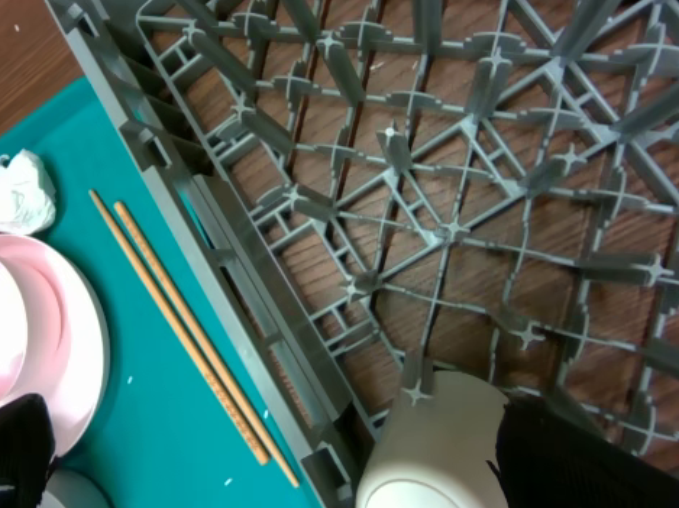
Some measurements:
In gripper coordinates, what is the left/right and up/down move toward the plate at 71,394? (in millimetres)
It's 158 mm left and 184 mm down.
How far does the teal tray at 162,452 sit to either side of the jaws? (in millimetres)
83 mm left, roughly.
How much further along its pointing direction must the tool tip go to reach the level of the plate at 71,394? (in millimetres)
Around 213 mm to go.
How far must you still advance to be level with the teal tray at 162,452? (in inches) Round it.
7 in forward.
